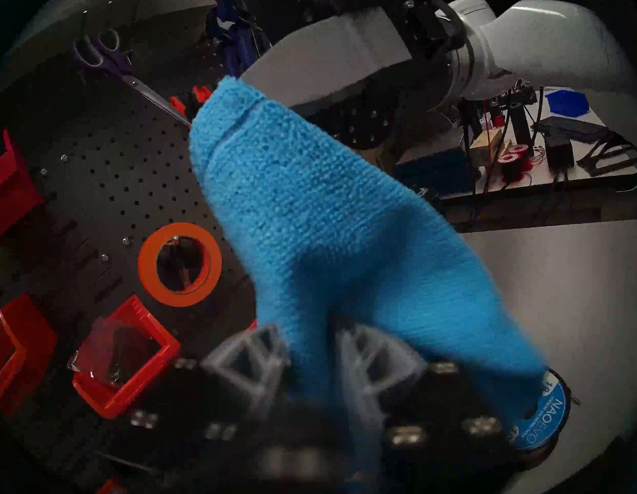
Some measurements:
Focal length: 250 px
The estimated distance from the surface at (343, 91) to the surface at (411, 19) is 4.9 centimeters.
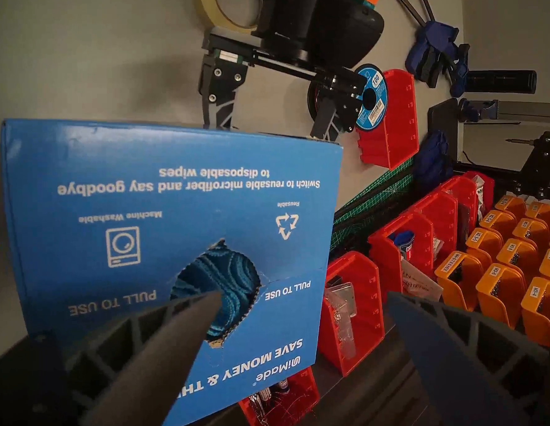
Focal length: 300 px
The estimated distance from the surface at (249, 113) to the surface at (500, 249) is 57.1 centimeters.
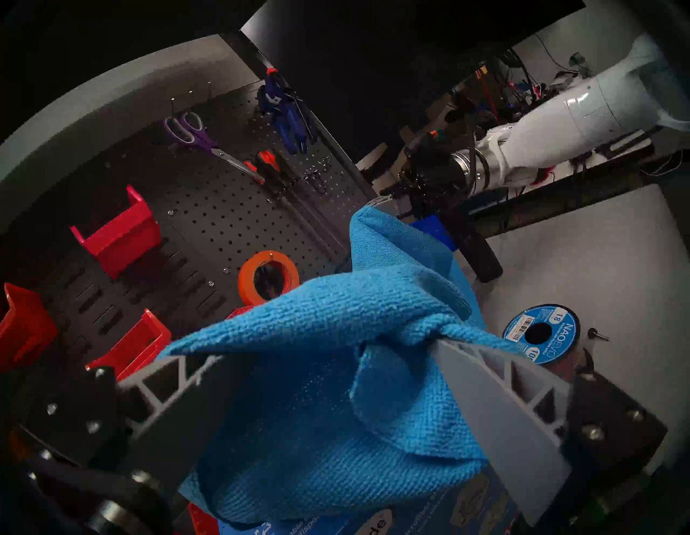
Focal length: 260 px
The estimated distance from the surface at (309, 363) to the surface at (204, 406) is 4.4 centimeters.
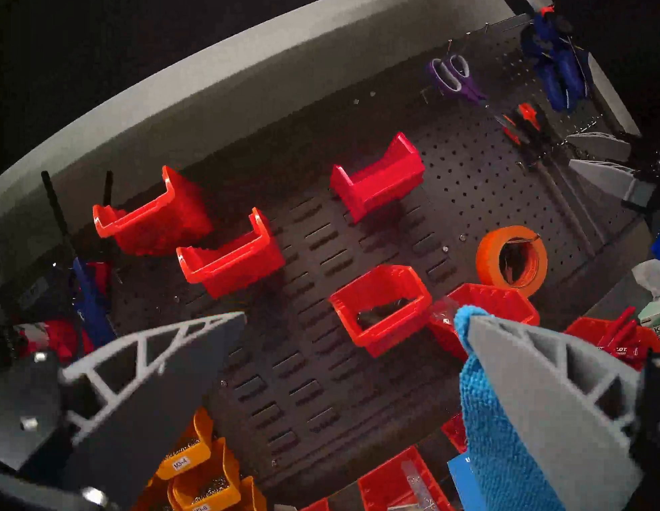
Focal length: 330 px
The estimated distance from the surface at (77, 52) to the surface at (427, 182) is 58.1 centimeters.
